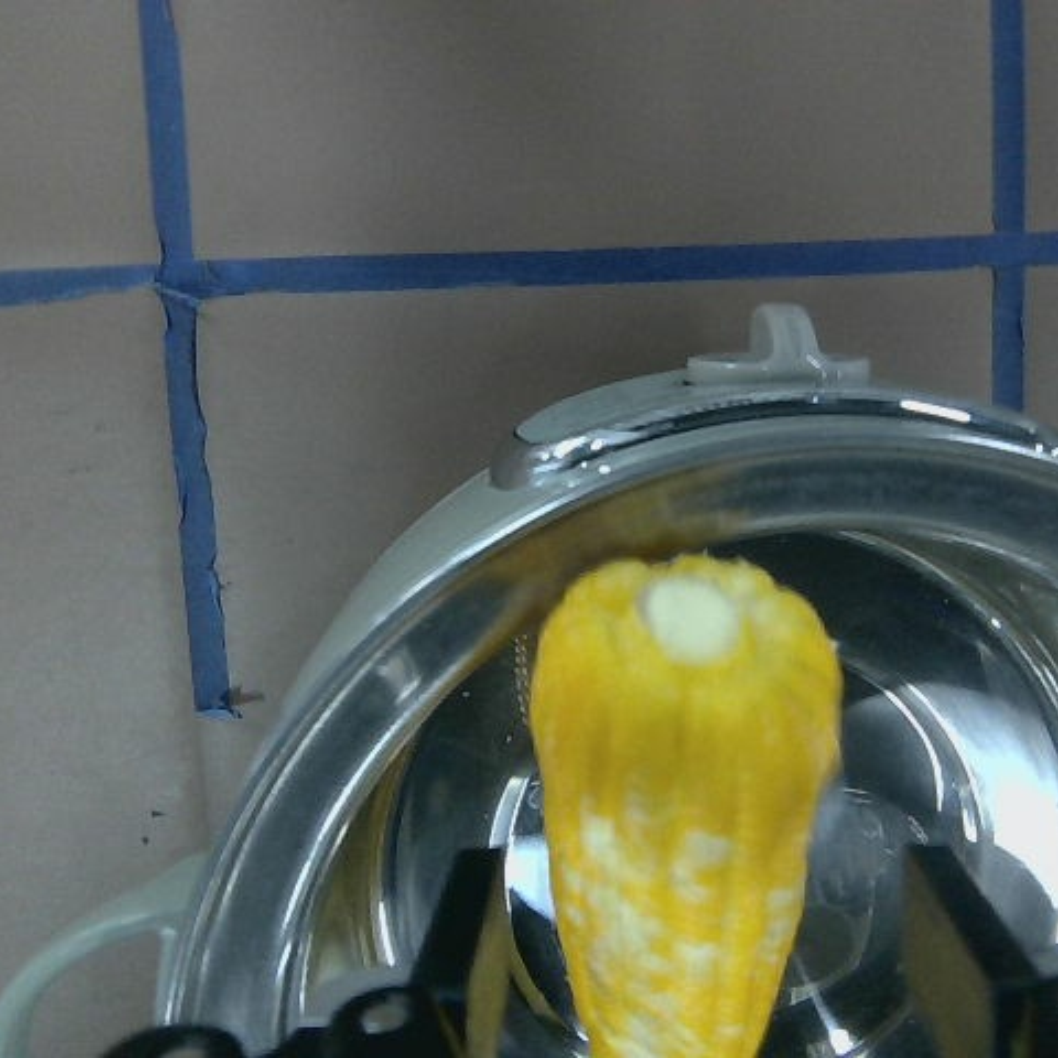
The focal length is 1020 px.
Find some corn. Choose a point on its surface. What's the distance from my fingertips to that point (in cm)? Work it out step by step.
Where the fingertips would meet: at (700, 899), depth ≈ 16.0 cm
Corn: at (686, 677), depth ≈ 17.5 cm
Ahead = object depth − fingertip depth = 17.5 − 16.0 = 1.5 cm
Right of the fingertips ≈ -0.1 cm
Down from the fingertips ≈ -3.3 cm
Total distance = √(ahead² + right² + down²) = √(1.5² + (-0.1)² + (-3.3)²) = 3.6 cm
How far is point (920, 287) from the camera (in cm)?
30.5
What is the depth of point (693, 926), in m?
0.187
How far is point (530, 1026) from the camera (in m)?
0.274
